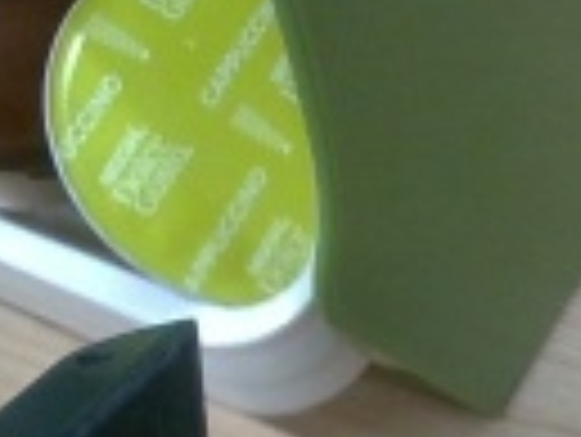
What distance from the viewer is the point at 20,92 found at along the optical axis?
6.24 inches

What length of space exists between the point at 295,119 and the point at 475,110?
0.026 m

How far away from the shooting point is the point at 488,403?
0.568 ft

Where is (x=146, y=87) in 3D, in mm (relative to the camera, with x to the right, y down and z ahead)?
(-18, -17, 140)

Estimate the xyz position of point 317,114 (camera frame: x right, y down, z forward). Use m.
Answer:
(0.004, -0.011, 0.113)

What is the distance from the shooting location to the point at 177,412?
0.086 m

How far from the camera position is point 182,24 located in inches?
5.68

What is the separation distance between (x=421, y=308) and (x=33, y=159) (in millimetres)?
65

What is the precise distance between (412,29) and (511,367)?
3.09 inches

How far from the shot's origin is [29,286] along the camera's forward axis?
157 mm

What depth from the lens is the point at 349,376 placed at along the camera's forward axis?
5.53 inches

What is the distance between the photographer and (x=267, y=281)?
137mm

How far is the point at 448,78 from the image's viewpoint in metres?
0.133

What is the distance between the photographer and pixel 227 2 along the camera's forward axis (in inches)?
5.79

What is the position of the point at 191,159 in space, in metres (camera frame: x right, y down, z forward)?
(-0.012, -0.007, 0.139)

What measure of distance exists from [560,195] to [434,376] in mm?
46
